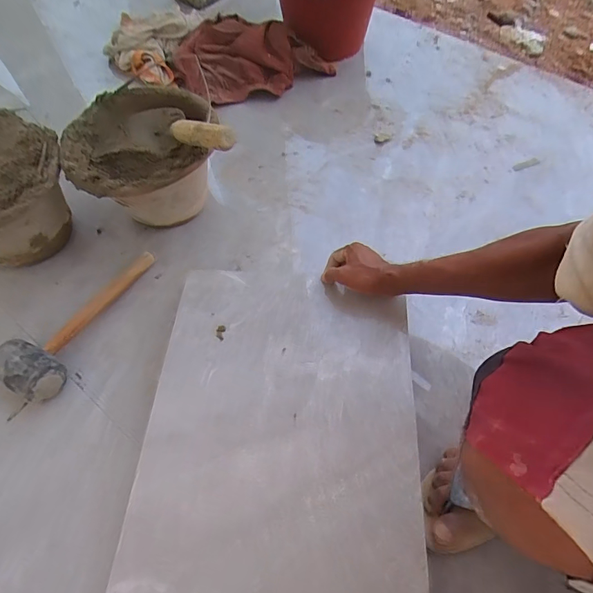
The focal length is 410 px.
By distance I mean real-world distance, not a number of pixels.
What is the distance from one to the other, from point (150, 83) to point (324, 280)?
72.9cm

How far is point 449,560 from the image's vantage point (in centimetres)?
51.6

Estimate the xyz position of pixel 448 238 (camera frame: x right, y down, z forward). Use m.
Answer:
(0.281, -0.107, 0.762)

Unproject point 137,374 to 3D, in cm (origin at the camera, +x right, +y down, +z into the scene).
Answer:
(-25.9, 12.8, 66.8)

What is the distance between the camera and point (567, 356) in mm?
225

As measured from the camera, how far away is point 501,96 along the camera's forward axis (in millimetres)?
919

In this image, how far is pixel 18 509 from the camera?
56.7 cm

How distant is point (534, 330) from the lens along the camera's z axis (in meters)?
0.675

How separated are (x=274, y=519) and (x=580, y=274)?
1.349ft

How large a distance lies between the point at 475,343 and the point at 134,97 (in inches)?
28.76

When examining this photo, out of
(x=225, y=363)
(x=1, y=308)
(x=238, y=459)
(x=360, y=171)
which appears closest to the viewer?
(x=238, y=459)

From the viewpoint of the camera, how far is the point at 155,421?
1.796ft

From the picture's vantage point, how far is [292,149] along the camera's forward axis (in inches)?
34.87

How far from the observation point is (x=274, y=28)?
0.922 m

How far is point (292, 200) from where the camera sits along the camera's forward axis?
0.826 m

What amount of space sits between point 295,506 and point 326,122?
0.792 metres

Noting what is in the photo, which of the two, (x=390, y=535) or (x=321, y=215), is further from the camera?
(x=321, y=215)

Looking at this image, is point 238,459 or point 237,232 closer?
point 238,459

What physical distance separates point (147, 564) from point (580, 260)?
545 millimetres

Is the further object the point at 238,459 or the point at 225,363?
the point at 225,363

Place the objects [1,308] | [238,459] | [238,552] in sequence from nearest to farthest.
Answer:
[238,552]
[238,459]
[1,308]

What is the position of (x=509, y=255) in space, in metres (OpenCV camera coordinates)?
(0.250, -0.048, 0.482)

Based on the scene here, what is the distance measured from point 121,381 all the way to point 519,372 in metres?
0.597
